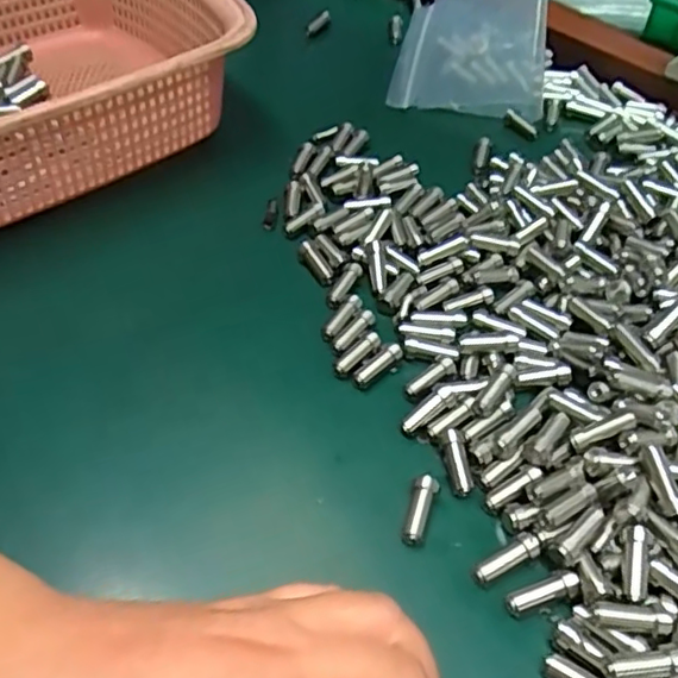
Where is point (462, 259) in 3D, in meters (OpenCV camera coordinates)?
(0.066, -0.042, 0.379)

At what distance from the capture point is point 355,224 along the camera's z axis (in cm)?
40.0

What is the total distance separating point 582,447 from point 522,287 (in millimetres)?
102

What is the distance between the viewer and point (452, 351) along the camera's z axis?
0.34 metres

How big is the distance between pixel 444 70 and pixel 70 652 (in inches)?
17.50

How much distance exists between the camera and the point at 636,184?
39.6cm

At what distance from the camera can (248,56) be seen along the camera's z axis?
1.822 ft

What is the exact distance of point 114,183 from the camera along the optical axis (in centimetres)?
43.5

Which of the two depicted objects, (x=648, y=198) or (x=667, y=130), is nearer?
(x=648, y=198)

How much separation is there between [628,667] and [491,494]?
78 mm

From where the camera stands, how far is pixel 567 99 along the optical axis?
48.8 centimetres

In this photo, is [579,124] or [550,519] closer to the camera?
[550,519]

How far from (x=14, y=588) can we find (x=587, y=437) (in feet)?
0.72

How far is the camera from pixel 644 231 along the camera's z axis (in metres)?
0.38

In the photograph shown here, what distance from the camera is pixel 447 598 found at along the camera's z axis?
26.6 cm

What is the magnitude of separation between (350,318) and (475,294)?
0.07 meters

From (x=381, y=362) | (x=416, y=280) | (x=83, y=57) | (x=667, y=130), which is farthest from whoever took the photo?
(x=83, y=57)

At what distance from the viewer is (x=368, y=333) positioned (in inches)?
13.53

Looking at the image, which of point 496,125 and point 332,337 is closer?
point 332,337

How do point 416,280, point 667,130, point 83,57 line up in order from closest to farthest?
point 416,280 < point 667,130 < point 83,57

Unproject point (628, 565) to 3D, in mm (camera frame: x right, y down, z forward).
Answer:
(105, 82, 258)

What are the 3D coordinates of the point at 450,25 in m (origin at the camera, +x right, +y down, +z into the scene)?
(0.084, -0.237, 0.536)

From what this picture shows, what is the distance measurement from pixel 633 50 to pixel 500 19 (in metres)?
0.10
